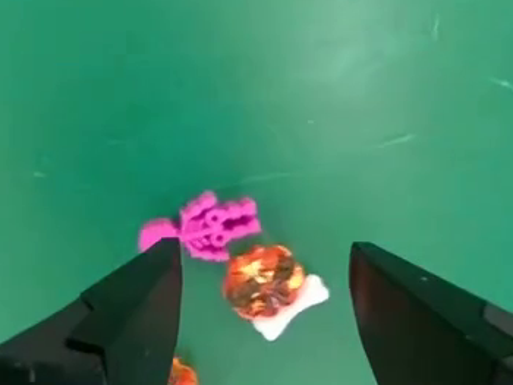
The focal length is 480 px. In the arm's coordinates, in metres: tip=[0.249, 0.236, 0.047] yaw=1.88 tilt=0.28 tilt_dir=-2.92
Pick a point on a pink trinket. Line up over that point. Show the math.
Pink trinket: pixel (207, 224)
Spot straight below the gripper: (262, 238)
Error right in the picture ~ -0.016 m
Error up in the picture ~ 0.004 m
Picture right, in the arm's axes = (cos(yaw), sin(yaw)) = (cos(1.88), sin(1.88)) = (-0.304, 0.953)
Picture up, in the arm's axes = (-sin(yaw), cos(yaw)) = (-0.953, -0.304)
Move = error right * picture right + error up * picture up = -0.016 * (-0.304, 0.953) + 0.004 * (-0.953, -0.304) = (0.001, -0.016) m
Goal = tip + move = (0.249, 0.236) + (0.001, -0.016) = (0.250, 0.220) m
Distance to move = sqrt(0.001**2 + (-0.016)**2) = 0.016 m
Lined up before moving (within 0.02 m)? 0.016 < 0.02, so yes
